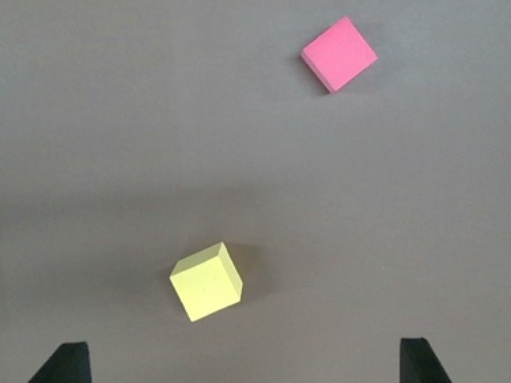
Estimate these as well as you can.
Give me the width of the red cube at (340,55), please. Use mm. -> 65 mm
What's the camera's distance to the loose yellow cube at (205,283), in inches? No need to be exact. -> 24 in
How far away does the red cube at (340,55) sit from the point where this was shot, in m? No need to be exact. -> 0.58 m
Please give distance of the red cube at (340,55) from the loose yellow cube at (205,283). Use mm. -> 297 mm
